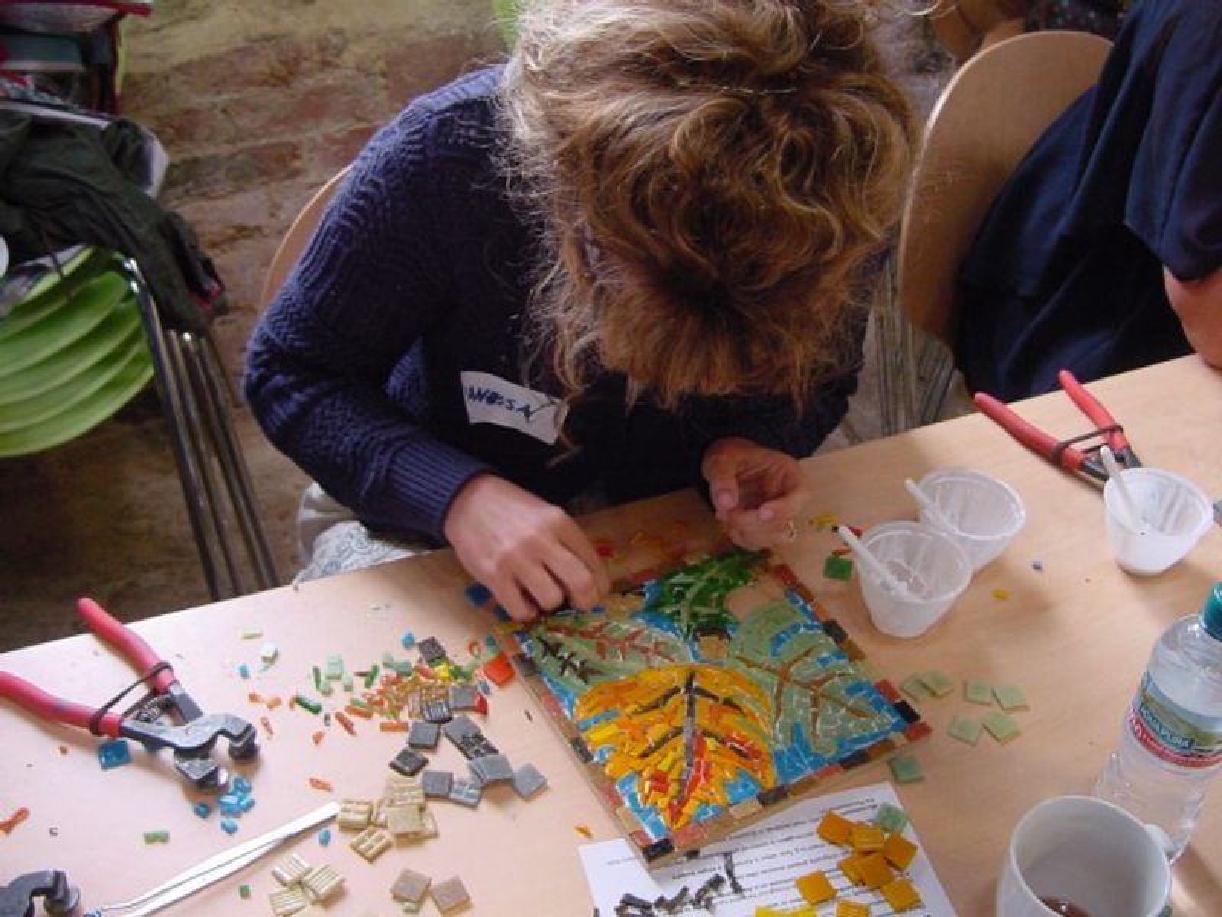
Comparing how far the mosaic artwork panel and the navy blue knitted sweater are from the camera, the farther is the navy blue knitted sweater.
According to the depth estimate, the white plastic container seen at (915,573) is 43.6 in from the camera.
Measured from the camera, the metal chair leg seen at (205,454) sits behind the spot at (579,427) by 11.7 in.
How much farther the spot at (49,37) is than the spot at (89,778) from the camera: 19.4 in.
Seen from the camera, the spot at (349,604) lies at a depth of 42.7 in.
